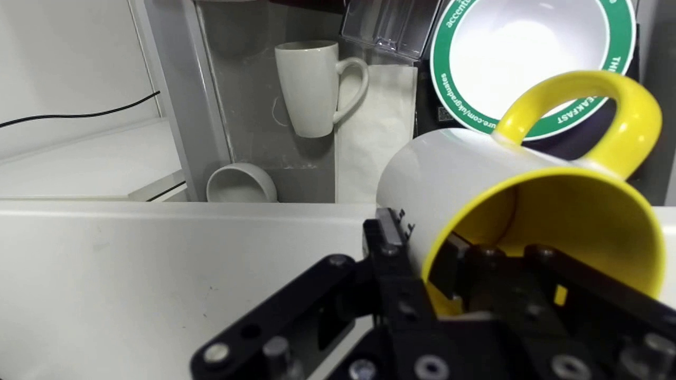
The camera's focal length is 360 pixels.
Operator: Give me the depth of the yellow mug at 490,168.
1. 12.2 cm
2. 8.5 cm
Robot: 1. 12.2 cm
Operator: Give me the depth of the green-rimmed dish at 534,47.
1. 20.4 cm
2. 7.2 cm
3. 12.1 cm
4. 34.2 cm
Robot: 4. 34.2 cm
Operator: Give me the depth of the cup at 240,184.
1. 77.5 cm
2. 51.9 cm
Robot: 2. 51.9 cm
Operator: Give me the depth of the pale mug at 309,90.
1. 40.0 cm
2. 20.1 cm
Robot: 1. 40.0 cm
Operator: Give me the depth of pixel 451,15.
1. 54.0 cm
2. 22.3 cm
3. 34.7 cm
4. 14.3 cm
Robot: 3. 34.7 cm
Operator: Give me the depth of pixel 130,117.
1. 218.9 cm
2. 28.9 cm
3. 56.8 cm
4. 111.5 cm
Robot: 4. 111.5 cm
